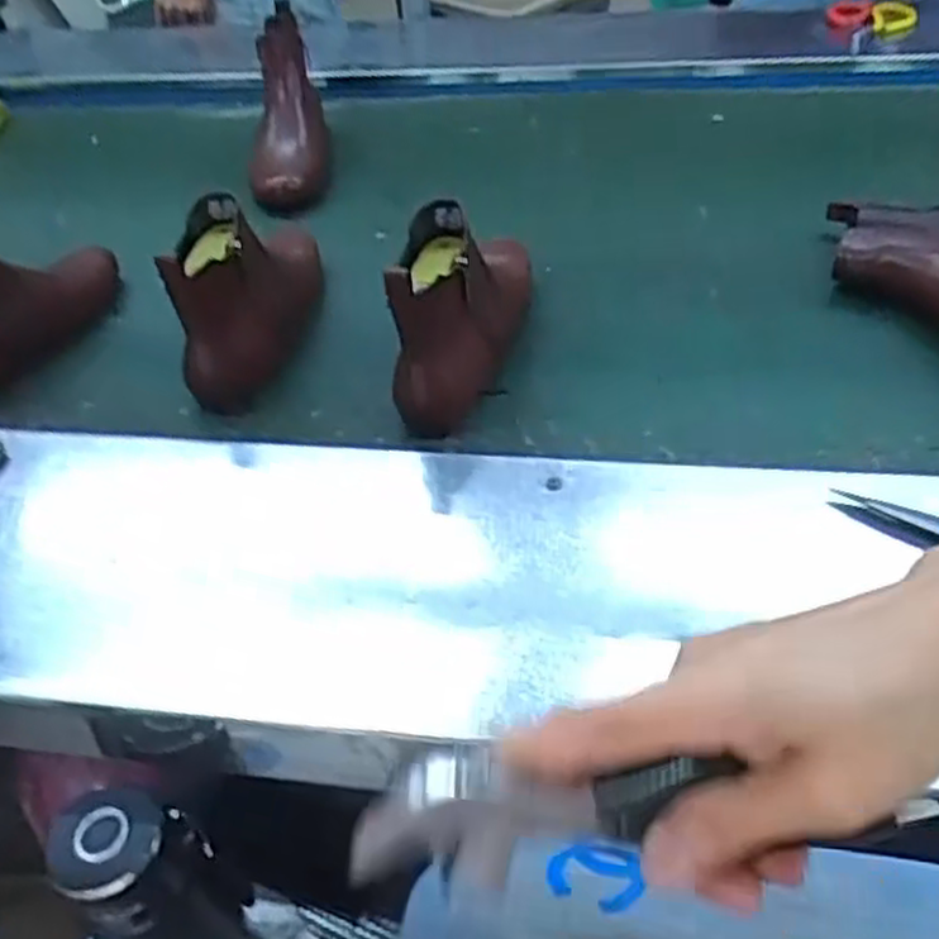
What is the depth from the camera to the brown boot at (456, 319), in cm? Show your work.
Opposite edges: (508, 239), (417, 436)
Actual span parallel to the image plane ≈ 17.8 cm
Apparent span = √((508 - 417)² + (436 - 239)²) = 217 px
Focal length ≈ 950 px
Depth = focal length · actual span / apparent span = 950 · 17.8 / 217 = 77.9 cm
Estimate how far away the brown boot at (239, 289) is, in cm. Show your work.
Opposite edges: (224, 191), (224, 413)
Actual span parallel to the image plane ≈ 19.2 cm
Apparent span = 413 - 191 = 222 px
Depth = focal length · actual span / apparent span = 950 · 19.2 / 222 = 82.2 cm
